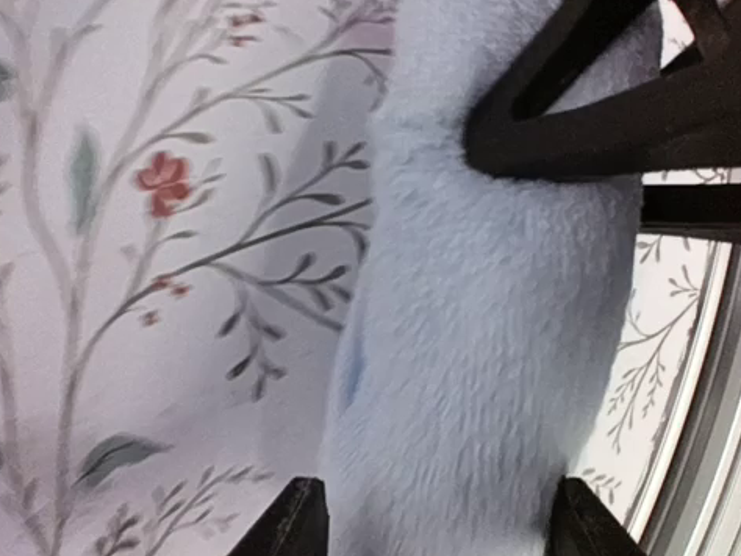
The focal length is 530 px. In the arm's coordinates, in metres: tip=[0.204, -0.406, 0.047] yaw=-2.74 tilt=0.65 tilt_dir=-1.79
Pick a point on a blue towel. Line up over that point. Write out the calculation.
Blue towel: pixel (482, 335)
Where the gripper would land: (436, 502)
Offset right in the image ≈ 0.006 m
Offset up in the image ≈ 0.033 m
Image right, in the arm's axes = (cos(yaw), sin(yaw)) = (cos(-2.74), sin(-2.74)) = (-0.920, -0.391)
Image up, in the arm's axes = (-sin(yaw), cos(yaw)) = (0.391, -0.920)
Move = offset right × image right + offset up × image up = 0.006 × (-0.920, -0.391) + 0.033 × (0.391, -0.920) = (0.007, -0.033) m
New position = tip + move = (0.204, -0.406) + (0.007, -0.033) = (0.211, -0.439) m
Length of the move = √(0.007² + (-0.033)²) = 0.034 m
Lined up before moving (within 0.02 m)? 0.034 ≥ 0.02, so no
